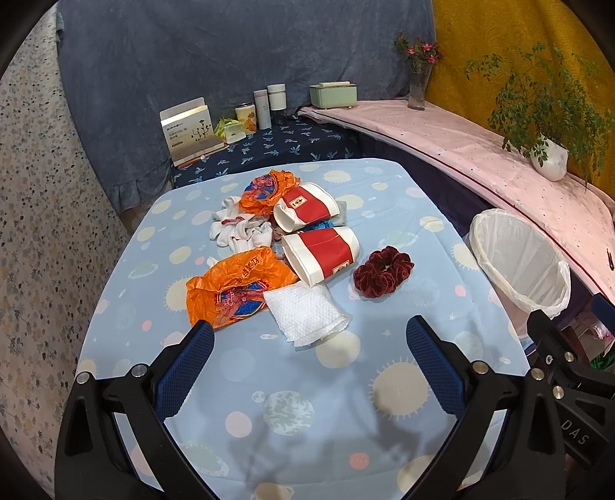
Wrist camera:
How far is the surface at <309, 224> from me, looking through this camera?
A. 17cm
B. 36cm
B.
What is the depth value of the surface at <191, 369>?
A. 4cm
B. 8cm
B.
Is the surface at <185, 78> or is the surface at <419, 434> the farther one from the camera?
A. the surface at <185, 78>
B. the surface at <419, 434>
A.
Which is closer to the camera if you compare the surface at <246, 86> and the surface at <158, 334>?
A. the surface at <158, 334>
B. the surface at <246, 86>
A.
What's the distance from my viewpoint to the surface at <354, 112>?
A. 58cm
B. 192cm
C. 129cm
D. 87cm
D.
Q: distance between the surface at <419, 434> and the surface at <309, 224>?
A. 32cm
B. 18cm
A.
